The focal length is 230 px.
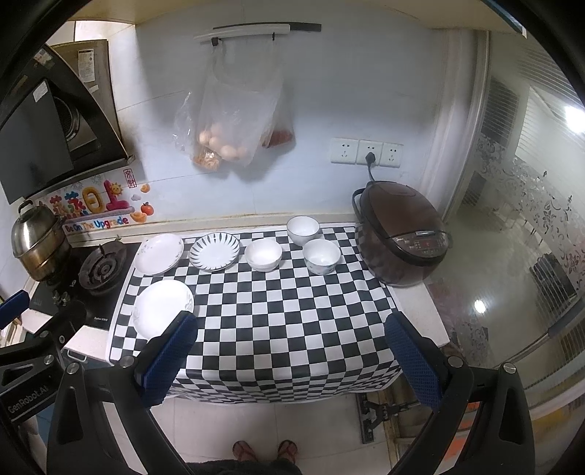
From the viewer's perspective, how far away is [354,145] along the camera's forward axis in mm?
641

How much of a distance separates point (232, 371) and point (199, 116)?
0.65 metres

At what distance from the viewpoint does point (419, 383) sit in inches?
2.80

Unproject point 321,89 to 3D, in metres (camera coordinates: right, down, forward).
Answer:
(0.086, -0.446, 0.512)

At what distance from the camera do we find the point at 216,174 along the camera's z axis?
2.236 ft

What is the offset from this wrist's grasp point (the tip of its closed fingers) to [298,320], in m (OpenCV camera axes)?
(0.017, 0.150, 0.428)

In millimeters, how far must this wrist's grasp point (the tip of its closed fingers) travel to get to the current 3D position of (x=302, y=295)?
497

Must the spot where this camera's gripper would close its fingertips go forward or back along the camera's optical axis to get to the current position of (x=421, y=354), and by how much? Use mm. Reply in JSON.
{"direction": "back", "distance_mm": 55}

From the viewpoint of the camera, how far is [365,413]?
0.85m

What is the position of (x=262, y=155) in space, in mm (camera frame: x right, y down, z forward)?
(-91, -287, 652)

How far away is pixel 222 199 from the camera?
2.460 ft

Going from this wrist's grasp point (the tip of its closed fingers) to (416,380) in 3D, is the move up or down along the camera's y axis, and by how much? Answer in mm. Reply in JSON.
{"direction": "down", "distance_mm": 21}

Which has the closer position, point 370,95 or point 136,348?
point 136,348

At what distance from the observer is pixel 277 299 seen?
23.75 inches

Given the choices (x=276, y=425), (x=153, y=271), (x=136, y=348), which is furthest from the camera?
(x=276, y=425)

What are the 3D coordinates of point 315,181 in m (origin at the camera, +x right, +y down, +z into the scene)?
(0.082, -0.224, 0.735)

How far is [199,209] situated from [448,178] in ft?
2.83

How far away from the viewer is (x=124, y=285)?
583 millimetres

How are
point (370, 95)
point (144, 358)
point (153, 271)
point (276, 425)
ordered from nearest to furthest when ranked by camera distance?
1. point (144, 358)
2. point (370, 95)
3. point (153, 271)
4. point (276, 425)

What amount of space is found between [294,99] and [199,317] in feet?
2.15

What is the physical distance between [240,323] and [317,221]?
48.0 centimetres

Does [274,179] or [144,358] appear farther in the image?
[274,179]

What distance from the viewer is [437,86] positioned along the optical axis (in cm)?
47.3

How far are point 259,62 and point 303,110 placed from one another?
0.19 m

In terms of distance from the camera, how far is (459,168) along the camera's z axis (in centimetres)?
51.3

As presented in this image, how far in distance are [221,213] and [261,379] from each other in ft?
1.91

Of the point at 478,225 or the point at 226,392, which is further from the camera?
the point at 478,225
